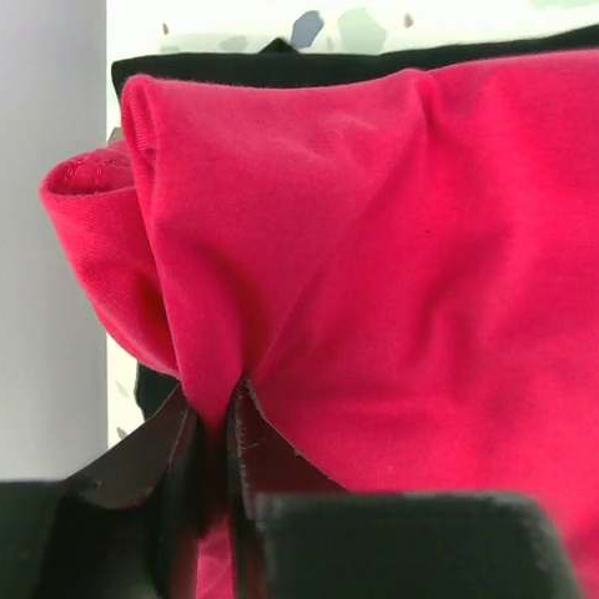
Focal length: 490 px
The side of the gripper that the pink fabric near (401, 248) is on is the right.
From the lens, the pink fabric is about 0.162 m away.
